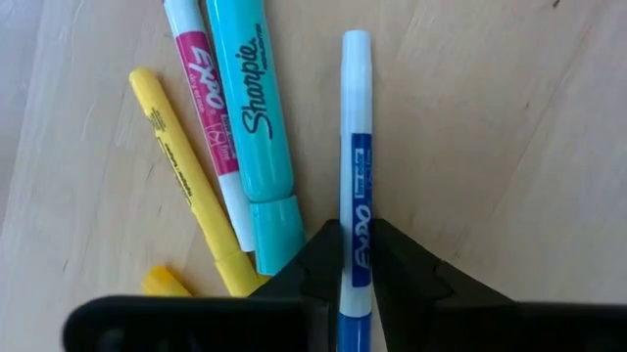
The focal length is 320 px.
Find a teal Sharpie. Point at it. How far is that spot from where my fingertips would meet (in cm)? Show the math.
Where the fingertips would meet: at (346, 235), depth ≈ 11.0 cm
Teal Sharpie: at (253, 116), depth ≈ 9.4 cm
Ahead = object depth - fingertip depth = 9.4 - 11.0 = -1.6 cm
Right of the fingertips ≈ -2.9 cm
Down from the fingertips ≈ -3.8 cm
Distance = √(ahead² + right² + down²) = √((-1.6)² + (-2.9)² + (-3.8)²) = 5.0 cm
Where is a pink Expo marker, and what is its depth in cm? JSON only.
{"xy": [205, 108], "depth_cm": 10.3}
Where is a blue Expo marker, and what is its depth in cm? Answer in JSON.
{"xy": [357, 147], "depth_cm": 9.6}
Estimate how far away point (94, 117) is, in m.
0.124
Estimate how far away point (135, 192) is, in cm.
12.7
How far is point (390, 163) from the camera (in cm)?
10.5
